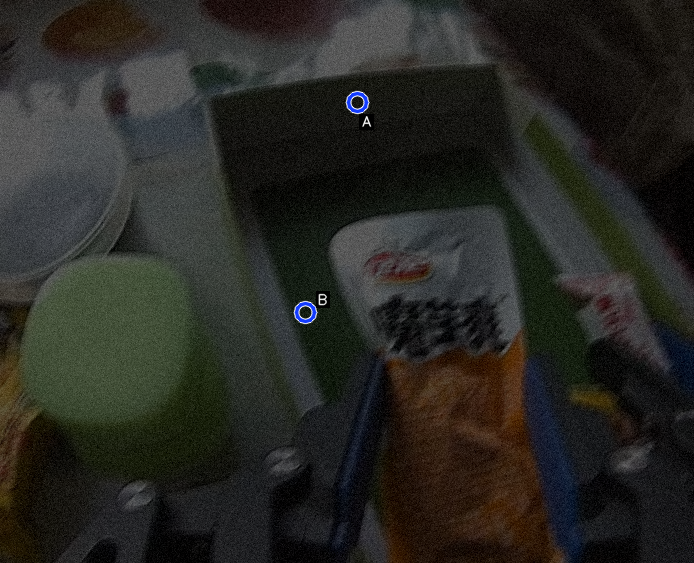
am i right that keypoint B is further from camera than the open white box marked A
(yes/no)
no

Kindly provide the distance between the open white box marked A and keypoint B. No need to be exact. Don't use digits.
four inches

